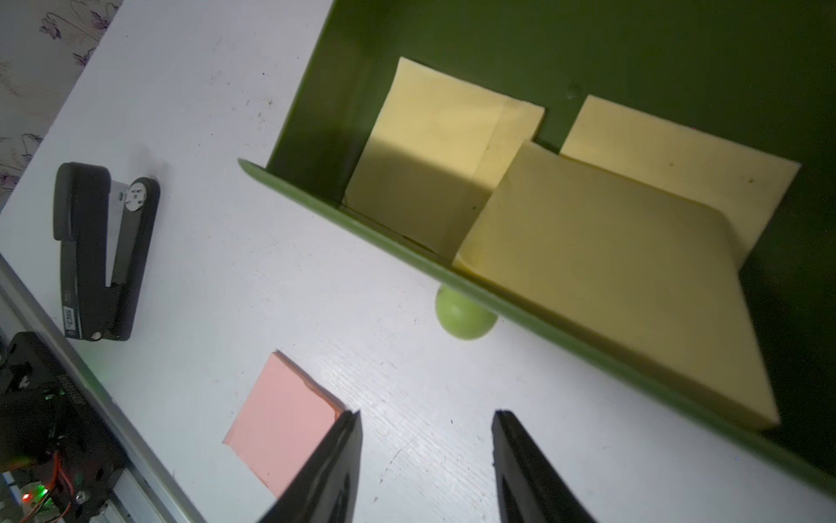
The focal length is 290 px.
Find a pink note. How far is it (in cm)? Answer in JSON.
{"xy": [280, 416], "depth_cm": 22.9}
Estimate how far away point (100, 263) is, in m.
0.265
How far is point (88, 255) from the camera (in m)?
0.258
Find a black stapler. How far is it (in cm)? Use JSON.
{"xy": [99, 253], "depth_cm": 26.4}
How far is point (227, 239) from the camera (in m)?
0.266
